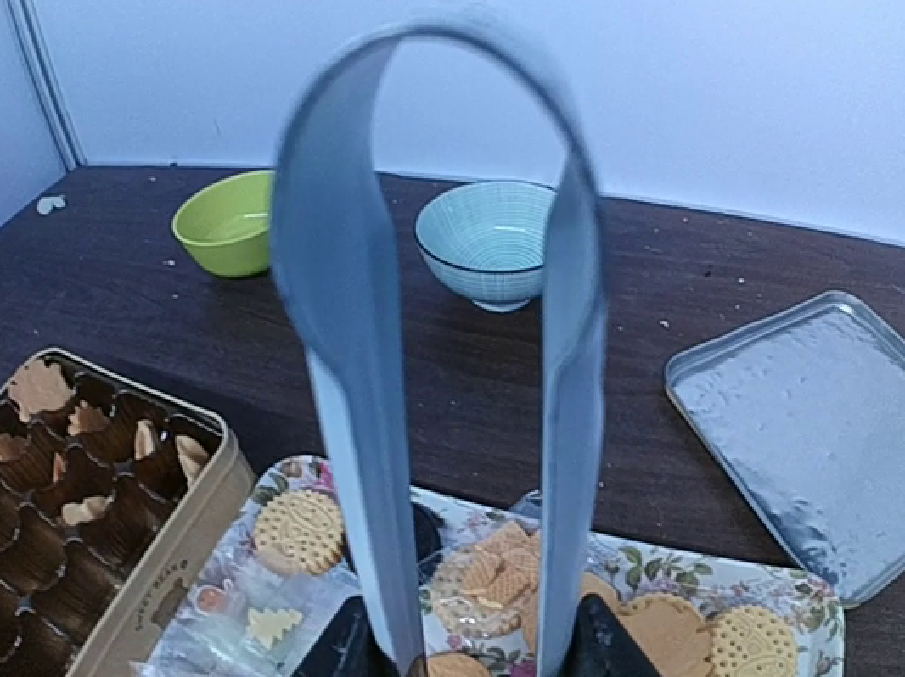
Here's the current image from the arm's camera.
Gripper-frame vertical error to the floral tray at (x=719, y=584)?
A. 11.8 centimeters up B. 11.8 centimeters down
B

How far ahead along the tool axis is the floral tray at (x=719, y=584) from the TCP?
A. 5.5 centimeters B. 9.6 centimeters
B

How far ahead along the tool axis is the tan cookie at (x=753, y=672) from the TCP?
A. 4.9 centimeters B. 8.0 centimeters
A

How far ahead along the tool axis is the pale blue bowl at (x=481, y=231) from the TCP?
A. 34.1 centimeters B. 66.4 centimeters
A

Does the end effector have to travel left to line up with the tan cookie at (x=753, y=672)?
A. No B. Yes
A

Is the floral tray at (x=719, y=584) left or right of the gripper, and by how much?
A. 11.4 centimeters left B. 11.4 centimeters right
B

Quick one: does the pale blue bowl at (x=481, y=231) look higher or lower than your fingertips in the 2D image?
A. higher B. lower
A

